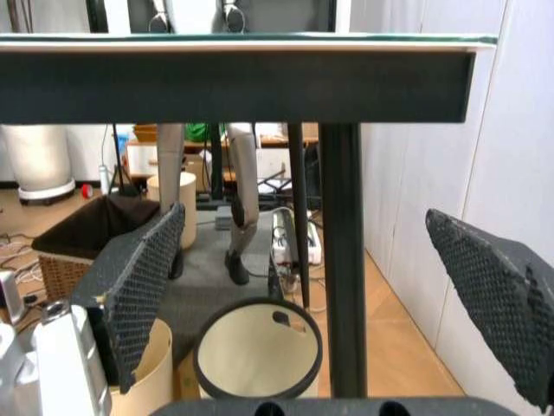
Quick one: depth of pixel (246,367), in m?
0.596 metres.
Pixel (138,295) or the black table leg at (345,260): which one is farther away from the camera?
The black table leg at (345,260).
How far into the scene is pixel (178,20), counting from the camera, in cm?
97.3 centimetres.
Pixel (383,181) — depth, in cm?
148.5 centimetres.
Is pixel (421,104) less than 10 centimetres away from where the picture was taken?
No.
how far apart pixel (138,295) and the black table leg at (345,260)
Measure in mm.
272 millimetres.
